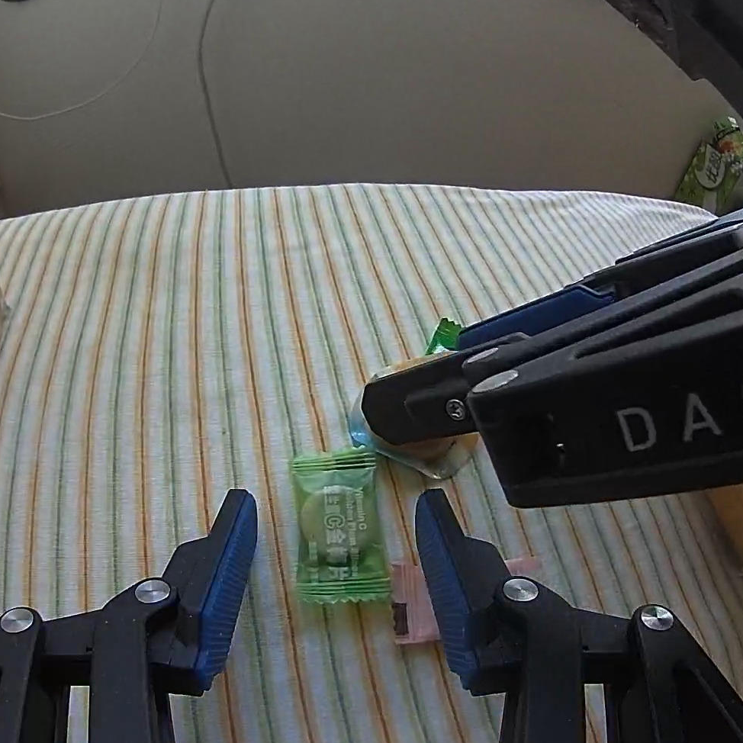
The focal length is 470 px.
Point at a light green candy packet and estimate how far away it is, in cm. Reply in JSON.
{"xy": [338, 534], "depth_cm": 12.0}
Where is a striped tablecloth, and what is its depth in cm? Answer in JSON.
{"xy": [193, 301], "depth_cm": 17.2}
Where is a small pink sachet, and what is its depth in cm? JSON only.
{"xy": [414, 599], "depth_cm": 11.3}
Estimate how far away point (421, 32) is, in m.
0.432
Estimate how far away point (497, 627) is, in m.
0.068
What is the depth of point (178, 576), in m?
0.082
